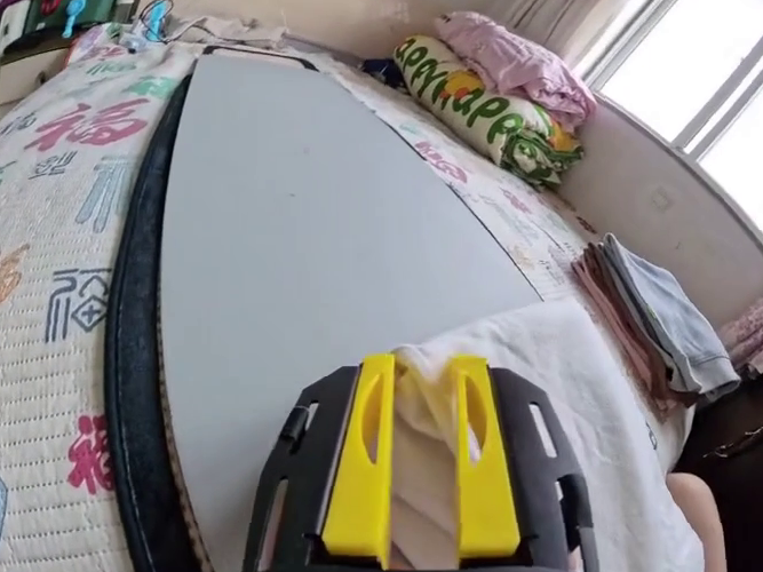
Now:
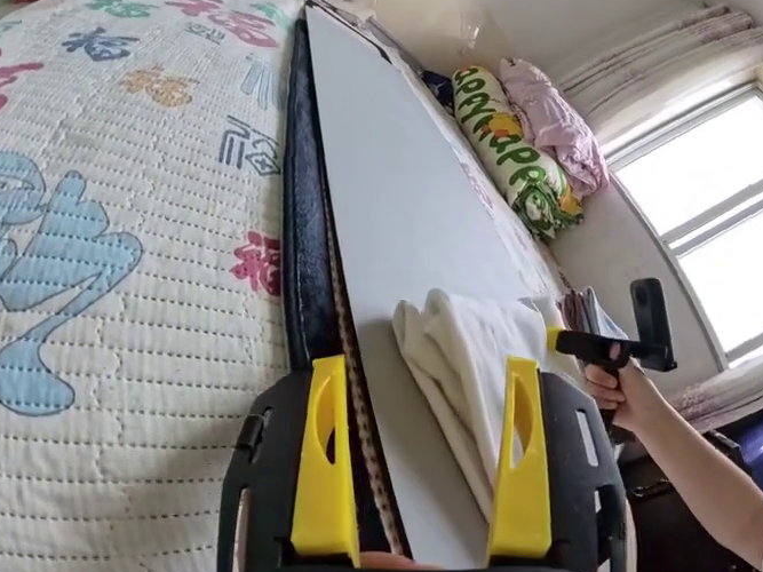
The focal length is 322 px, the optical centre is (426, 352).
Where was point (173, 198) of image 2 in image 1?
[15, 415]
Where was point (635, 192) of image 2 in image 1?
[628, 104]
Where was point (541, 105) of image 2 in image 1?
[491, 49]
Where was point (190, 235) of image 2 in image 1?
[32, 453]
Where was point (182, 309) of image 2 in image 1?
[42, 541]
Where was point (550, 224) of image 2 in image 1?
[550, 170]
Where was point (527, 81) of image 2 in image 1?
[469, 30]
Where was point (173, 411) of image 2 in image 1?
out of view
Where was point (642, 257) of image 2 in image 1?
[661, 172]
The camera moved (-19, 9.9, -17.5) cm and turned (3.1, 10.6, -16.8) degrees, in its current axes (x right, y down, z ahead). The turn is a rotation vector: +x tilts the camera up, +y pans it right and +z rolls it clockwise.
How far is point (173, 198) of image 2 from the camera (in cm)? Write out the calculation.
In image 1: (15, 415)
Lens distortion: too large to triangulate
Depth by eye ≈ 24.1 cm
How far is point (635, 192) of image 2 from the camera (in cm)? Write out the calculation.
In image 1: (628, 104)
Lens distortion: too large to triangulate
Depth by eye ≈ 264.1 cm
